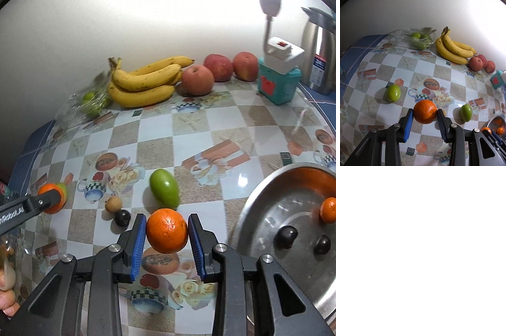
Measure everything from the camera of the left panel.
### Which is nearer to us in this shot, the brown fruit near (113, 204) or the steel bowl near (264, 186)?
the steel bowl

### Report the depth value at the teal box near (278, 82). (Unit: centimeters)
about 22.0 cm

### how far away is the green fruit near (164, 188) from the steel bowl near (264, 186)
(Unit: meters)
about 0.124 m

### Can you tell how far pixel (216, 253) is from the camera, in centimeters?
about 7.0 cm

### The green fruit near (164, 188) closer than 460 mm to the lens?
yes

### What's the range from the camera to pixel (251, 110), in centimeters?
about 26.7 cm

